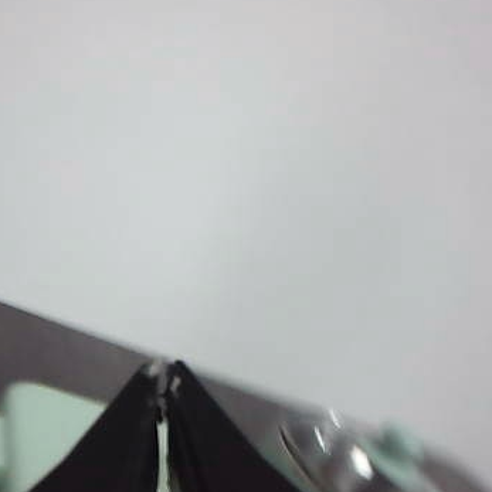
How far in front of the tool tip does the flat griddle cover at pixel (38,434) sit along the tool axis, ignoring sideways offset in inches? about 9.1 inches
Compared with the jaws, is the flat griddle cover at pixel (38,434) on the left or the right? left
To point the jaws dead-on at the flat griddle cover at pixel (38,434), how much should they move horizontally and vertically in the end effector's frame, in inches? left 3.1 inches; down 7.6 inches
